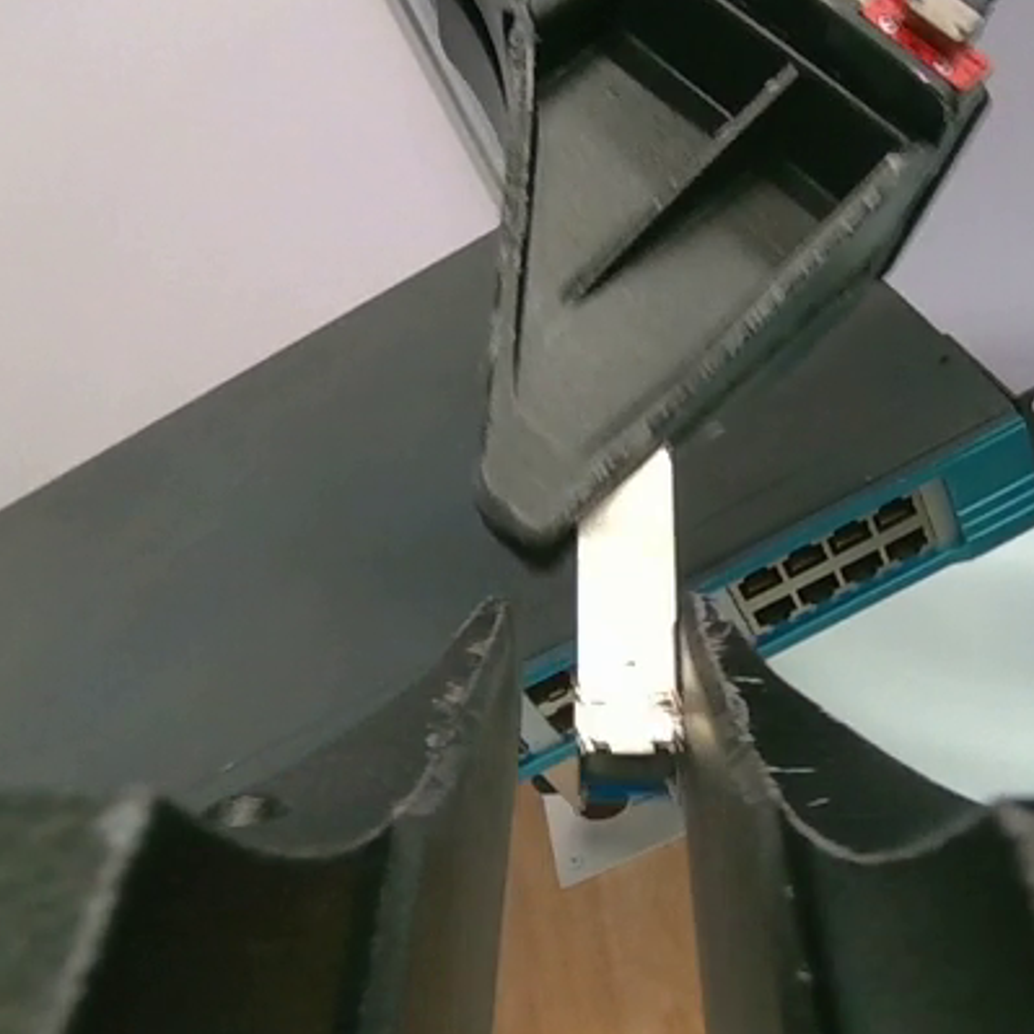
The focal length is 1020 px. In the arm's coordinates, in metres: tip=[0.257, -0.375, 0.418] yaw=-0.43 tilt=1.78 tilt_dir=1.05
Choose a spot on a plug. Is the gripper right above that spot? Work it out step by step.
Plug: pixel (628, 625)
Where the gripper would land: (597, 623)
Offset right in the image ≈ 0.005 m
Offset up in the image ≈ -0.004 m
Image right, in the arm's axes = (cos(yaw), sin(yaw)) = (cos(-0.43), sin(-0.43)) = (0.909, -0.417)
Image up, in the arm's axes = (-sin(yaw), cos(yaw)) = (0.417, 0.909)
Move = offset right × image right + offset up × image up = 0.005 × (0.909, -0.417) + (-0.004) × (0.417, 0.909) = (0.003, -0.006) m
Goal = tip + move = (0.257, -0.375) + (0.003, -0.006) = (0.260, -0.381) m
Length of the move = √(0.003² + (-0.006)²) = 0.007 m
Lined up (within 0.02 m)? 0.007 < 0.02, so yes
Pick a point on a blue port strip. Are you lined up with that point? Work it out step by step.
Blue port strip: pixel (913, 522)
Where the gripper would land: (597, 623)
Offset right in the image ≈ 0.051 m
Offset up in the image ≈ 0.112 m
Image right, in the arm's axes = (cos(yaw), sin(yaw)) = (cos(-0.43), sin(-0.43)) = (0.909, -0.417)
Image up, in the arm's axes = (-sin(yaw), cos(yaw)) = (0.417, 0.909)
Move = offset right × image right + offset up × image up = 0.051 × (0.909, -0.417) + 0.112 × (0.417, 0.909) = (0.093, 0.081) m
Goal = tip + move = (0.257, -0.375) + (0.093, 0.081) = (0.350, -0.294) m
Length of the move = √(0.093² + 0.081²) = 0.123 m
Lined up (within 0.02 m)? 0.123 ≥ 0.02, so no
